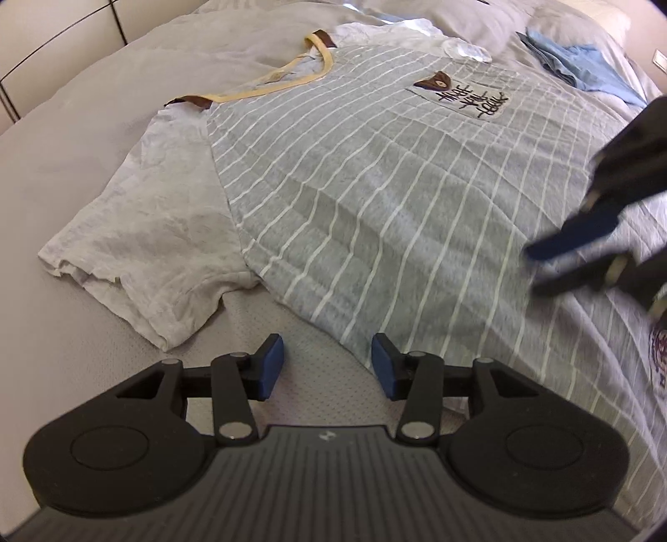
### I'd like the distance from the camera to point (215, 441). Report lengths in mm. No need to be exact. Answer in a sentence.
The z-distance from the camera to point (215, 441) is 56 mm.

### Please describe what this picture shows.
A black gripper with blue-tipped fingers is positioned over a bed on which a grey and white striped garment with a pale sleeve and yellow neckline trim is spread out, while part of another dark gripper appears at the right.

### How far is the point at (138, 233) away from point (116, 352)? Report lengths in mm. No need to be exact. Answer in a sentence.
In the real scene, the point at (138, 233) and point (116, 352) are separated by 91 mm, point to point.

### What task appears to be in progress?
The grippers appear to be handling a striped shirt laid on a bed, possibly to straighten or fold it.

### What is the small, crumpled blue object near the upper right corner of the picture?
It appears to be a piece of blue cloth.

